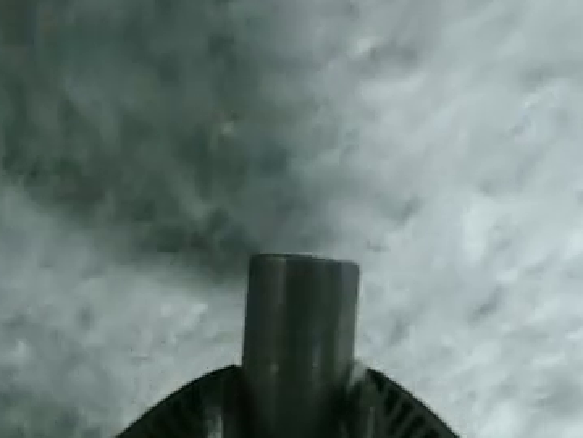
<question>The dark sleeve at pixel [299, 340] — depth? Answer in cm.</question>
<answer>about 10.9 cm</answer>
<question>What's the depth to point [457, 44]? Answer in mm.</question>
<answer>about 144 mm</answer>
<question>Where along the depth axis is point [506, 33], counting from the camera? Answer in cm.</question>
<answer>about 14.5 cm</answer>
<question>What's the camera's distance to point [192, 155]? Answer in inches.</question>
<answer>about 5.6 in</answer>
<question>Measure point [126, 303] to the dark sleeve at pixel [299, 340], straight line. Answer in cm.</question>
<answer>about 5.1 cm</answer>
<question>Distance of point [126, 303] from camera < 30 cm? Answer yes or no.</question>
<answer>yes</answer>
